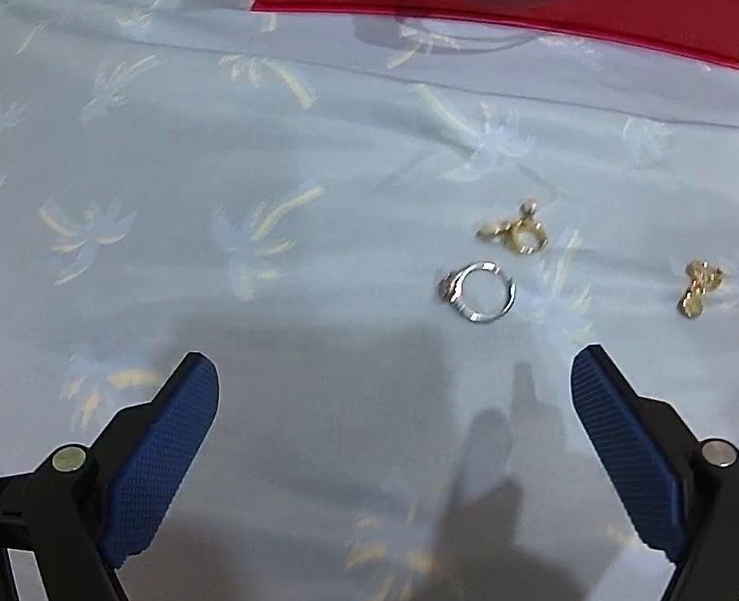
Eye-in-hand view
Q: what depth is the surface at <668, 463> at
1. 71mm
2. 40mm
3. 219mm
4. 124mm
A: 1
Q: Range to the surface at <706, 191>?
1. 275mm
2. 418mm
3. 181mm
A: 3
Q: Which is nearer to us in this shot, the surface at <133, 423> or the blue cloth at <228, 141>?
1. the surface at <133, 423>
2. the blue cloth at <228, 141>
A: 1
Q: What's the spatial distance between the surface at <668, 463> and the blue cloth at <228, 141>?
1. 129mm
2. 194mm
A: 2
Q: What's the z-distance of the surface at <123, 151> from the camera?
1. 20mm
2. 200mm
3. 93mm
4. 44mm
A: 2
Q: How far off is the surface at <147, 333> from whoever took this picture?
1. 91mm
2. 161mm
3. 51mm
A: 2
